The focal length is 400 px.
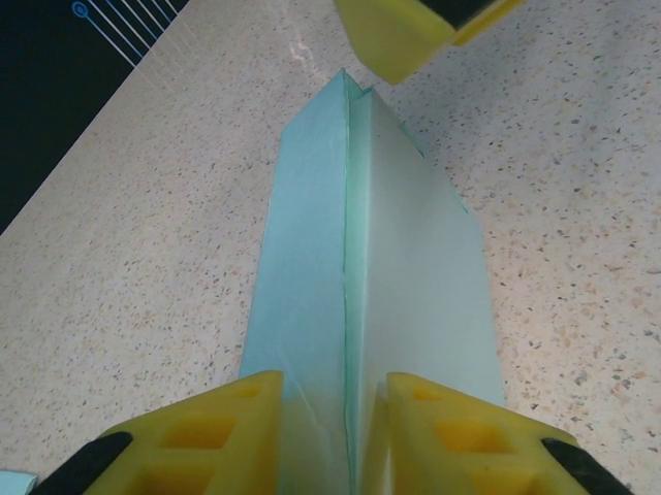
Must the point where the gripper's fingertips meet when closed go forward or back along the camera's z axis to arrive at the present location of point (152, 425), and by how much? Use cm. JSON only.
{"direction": "back", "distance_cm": 2.7}

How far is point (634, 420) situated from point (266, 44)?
42.8cm

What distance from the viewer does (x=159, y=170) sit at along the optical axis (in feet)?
1.257

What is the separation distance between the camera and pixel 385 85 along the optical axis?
30.5 cm

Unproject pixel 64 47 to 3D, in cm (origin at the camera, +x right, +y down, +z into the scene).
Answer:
(-32.3, -24.2, 48.4)

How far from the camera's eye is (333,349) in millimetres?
91

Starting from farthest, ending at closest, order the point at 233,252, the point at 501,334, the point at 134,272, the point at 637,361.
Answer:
the point at 134,272 > the point at 233,252 > the point at 501,334 > the point at 637,361

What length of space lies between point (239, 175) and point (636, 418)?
0.285 meters

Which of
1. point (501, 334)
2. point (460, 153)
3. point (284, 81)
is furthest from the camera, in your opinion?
point (284, 81)

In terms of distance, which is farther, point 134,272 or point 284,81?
point 284,81

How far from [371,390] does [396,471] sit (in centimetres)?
1.6

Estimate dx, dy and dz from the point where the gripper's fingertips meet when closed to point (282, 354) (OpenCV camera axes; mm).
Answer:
(-13, -7, 7)

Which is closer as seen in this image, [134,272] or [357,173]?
[357,173]

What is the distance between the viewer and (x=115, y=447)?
2.37 inches

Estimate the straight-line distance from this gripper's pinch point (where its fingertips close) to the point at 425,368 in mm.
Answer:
32

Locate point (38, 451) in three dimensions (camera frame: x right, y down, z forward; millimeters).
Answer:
(-195, 137, 266)

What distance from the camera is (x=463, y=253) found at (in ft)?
0.563

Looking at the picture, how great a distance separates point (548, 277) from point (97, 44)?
0.586m

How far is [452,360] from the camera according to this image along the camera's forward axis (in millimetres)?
130

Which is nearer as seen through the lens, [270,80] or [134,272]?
[134,272]

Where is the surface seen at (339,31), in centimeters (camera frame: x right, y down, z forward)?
(0.8, -20.1, 37.3)

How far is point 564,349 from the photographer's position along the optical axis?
0.168 metres

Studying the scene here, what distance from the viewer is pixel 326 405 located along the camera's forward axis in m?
0.085

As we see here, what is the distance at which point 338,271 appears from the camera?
3.96 inches

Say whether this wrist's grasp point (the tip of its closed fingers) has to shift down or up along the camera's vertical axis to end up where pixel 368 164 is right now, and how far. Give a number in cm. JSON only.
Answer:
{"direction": "up", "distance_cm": 5.9}

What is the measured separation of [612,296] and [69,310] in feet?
1.230

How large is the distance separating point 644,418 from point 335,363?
0.133 metres
